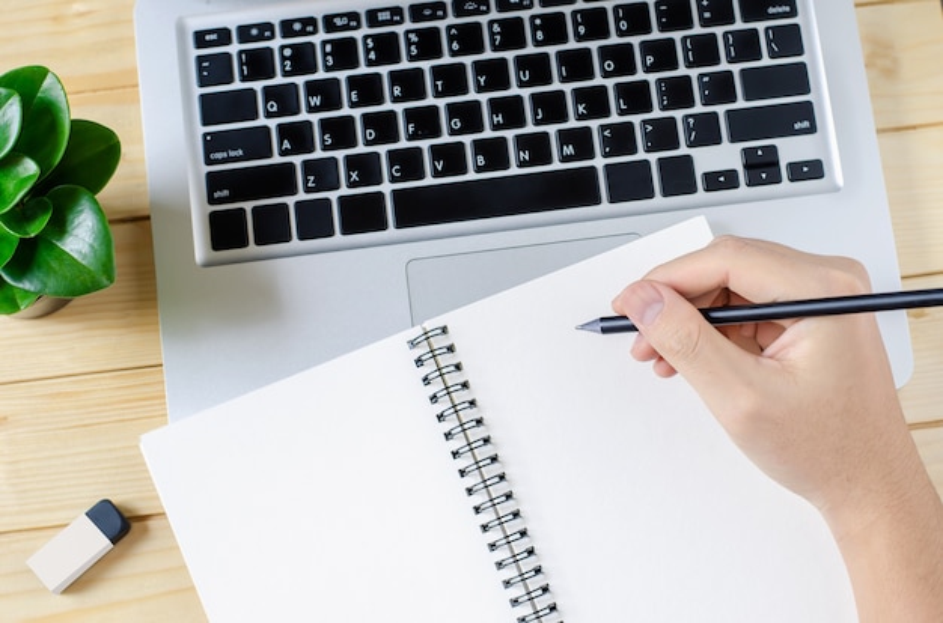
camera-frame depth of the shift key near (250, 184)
About 63.5 centimetres from the camera.
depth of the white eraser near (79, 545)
About 63.5 centimetres from the camera.
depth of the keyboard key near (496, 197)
About 63.7 centimetres from the camera.
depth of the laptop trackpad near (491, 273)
About 64.0 centimetres from the camera.
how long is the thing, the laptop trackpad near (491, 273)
About 10.5 centimetres, I think.
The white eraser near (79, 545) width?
About 2.0 centimetres.
